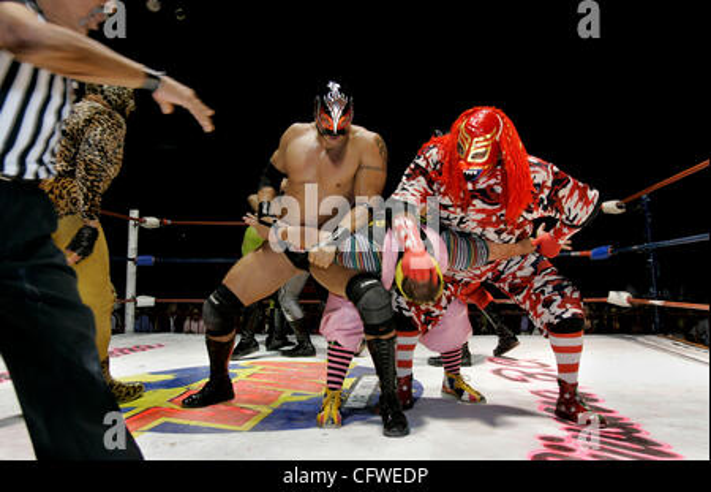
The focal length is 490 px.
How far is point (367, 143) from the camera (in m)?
2.347
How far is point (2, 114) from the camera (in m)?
1.097
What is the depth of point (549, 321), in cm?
202.7
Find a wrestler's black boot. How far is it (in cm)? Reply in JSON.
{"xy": [387, 388], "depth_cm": 186.3}
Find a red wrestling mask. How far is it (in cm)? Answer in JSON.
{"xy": [482, 155], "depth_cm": 193.3}
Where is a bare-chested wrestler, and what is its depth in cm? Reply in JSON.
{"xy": [312, 244], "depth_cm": 214.6}
